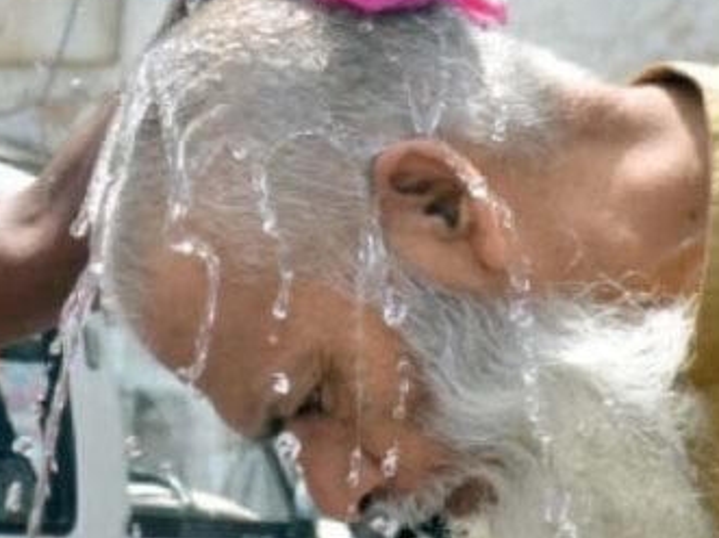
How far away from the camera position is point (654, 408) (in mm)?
2027

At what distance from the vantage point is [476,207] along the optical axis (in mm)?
2034

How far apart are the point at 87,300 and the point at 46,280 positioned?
0.80 feet

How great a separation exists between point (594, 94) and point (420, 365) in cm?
28

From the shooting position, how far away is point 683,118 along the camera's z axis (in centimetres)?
203

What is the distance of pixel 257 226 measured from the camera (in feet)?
6.73

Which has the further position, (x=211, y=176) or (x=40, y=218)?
(x=40, y=218)

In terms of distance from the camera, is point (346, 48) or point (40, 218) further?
point (40, 218)

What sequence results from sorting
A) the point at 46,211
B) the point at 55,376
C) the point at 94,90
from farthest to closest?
1. the point at 94,90
2. the point at 55,376
3. the point at 46,211

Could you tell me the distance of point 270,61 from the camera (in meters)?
2.05

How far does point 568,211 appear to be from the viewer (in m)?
2.02

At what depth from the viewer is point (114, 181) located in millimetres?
2174

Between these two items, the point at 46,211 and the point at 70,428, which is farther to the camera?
the point at 70,428

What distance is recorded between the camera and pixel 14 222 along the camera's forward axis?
2.81 meters

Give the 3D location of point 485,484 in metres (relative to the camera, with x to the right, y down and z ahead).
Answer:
(0.11, 0.19, 2.17)

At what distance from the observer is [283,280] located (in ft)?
6.75

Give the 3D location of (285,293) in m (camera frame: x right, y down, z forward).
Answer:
(-0.06, 0.02, 2.06)

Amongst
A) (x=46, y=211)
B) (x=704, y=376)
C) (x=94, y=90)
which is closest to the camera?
(x=704, y=376)

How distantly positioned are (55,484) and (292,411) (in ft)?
11.4

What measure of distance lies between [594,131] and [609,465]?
294 mm

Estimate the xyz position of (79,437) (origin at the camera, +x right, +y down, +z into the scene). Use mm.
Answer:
(-653, 393, 5570)

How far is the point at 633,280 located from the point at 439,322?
0.55 ft

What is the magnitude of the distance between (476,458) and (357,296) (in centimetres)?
19
